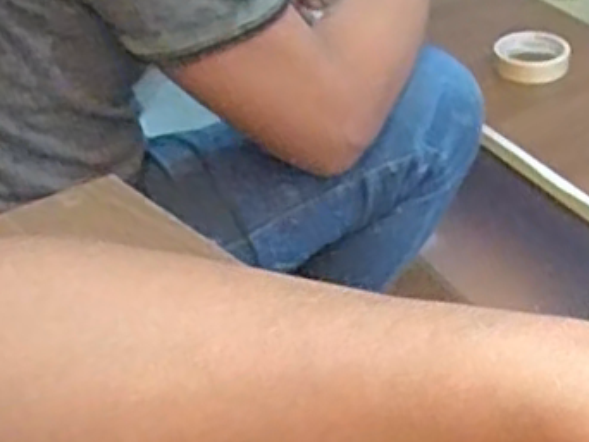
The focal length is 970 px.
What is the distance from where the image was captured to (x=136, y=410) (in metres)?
0.25

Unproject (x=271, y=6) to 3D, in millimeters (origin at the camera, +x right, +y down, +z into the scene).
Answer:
(-15, -146, 676)

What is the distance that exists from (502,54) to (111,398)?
1.02 m

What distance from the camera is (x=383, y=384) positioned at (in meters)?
0.24

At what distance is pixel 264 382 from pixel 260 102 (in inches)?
18.81

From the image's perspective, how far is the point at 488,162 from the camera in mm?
969

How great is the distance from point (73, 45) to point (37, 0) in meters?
0.04

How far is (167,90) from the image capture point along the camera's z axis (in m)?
0.85

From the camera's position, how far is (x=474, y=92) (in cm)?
86.8

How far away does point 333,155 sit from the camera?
0.76 meters

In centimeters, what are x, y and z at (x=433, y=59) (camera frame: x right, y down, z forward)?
(11.8, -13.7, 82.2)

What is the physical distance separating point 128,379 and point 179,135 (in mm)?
648

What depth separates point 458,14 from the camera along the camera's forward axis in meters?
1.39

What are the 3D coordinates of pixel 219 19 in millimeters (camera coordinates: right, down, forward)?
(-48, -132, 661)

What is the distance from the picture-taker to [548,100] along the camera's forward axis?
3.709 feet

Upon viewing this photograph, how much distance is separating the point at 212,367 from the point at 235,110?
0.48 metres

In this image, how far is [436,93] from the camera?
0.82m
